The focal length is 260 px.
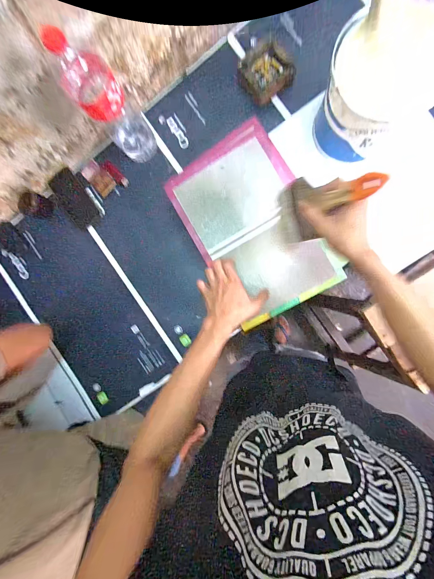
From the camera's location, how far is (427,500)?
0.703 feet

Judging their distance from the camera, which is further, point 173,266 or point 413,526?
point 173,266

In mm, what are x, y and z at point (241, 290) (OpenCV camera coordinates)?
(46, 2, 488)

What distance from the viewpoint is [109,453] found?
0.56 m

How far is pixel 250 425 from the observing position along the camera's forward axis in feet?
1.11

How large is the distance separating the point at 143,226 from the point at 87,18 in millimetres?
406

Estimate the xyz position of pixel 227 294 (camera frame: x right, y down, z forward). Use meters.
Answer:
(0.020, 0.010, 0.482)

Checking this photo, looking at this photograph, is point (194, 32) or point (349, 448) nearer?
point (349, 448)

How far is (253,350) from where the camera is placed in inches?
53.63

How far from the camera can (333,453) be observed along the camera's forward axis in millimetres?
266

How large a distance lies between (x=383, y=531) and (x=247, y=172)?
0.57 meters

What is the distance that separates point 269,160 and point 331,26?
39.4 centimetres

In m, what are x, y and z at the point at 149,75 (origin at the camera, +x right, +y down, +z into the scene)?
(-0.171, -0.540, 0.650)

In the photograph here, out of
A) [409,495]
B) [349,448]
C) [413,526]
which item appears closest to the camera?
[413,526]

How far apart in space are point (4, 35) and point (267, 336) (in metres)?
1.34

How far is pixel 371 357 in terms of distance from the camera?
1.22m

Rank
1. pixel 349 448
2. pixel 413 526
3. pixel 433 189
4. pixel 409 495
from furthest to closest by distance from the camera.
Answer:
pixel 433 189 → pixel 349 448 → pixel 409 495 → pixel 413 526

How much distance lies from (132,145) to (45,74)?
211 millimetres

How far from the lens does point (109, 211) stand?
717 mm

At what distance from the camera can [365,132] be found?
1.602ft

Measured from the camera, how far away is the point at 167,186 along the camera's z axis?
569mm

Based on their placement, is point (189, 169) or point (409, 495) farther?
point (189, 169)

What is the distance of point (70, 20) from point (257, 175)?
437 mm
